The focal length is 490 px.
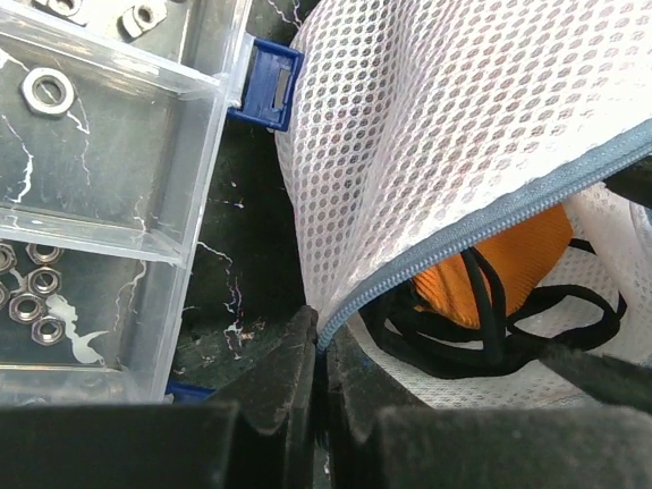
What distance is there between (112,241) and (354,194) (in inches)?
3.00

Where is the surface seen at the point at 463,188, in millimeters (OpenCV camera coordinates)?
(30, -12, 107)

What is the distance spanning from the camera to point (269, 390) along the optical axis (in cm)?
8.4

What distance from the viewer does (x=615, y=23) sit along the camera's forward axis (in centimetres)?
11.3

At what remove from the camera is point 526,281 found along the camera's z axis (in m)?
0.213

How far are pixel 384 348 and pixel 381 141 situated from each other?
7.8 cm

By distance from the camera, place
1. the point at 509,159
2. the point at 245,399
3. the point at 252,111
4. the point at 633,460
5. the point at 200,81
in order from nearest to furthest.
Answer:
the point at 633,460 → the point at 245,399 → the point at 509,159 → the point at 200,81 → the point at 252,111

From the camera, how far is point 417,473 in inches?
1.20

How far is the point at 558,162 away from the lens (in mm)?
103

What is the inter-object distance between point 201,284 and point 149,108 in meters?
0.066

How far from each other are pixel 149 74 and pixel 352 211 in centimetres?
7.5

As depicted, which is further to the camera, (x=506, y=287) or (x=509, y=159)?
(x=506, y=287)

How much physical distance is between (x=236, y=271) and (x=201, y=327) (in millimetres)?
26

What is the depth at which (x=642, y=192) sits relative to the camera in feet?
0.538

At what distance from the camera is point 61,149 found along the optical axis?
155 millimetres

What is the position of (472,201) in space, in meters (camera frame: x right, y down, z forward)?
(0.031, -0.009, 0.105)

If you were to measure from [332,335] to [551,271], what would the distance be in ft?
0.472

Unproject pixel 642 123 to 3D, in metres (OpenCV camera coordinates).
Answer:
(0.067, -0.026, 0.103)

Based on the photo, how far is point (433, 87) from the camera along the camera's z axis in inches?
4.86

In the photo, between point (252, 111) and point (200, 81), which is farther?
point (252, 111)

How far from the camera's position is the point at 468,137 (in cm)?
11.3

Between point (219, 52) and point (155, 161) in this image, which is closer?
point (219, 52)

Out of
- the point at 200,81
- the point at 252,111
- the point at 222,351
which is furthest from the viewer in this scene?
the point at 222,351
